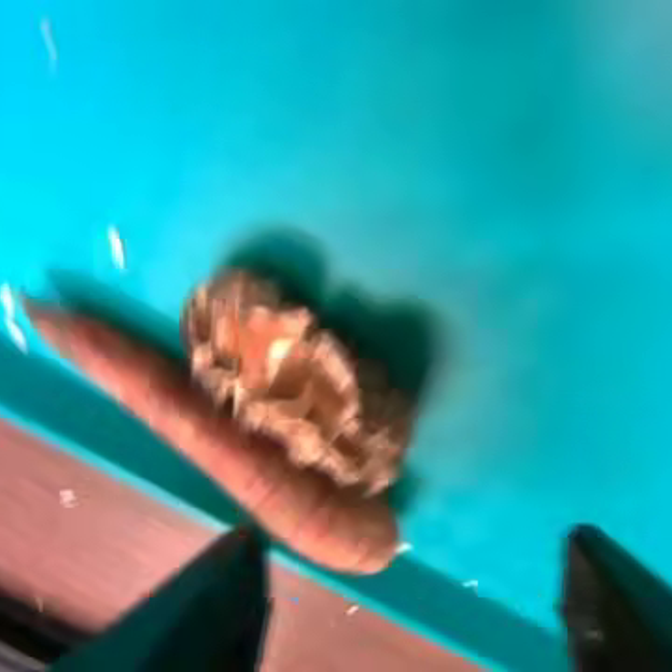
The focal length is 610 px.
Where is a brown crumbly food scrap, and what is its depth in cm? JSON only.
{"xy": [312, 398], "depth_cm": 14.7}
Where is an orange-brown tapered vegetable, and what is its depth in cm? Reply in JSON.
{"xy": [336, 525], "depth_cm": 16.4}
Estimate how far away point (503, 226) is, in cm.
14.3
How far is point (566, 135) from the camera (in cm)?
13.2
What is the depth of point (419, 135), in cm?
13.7
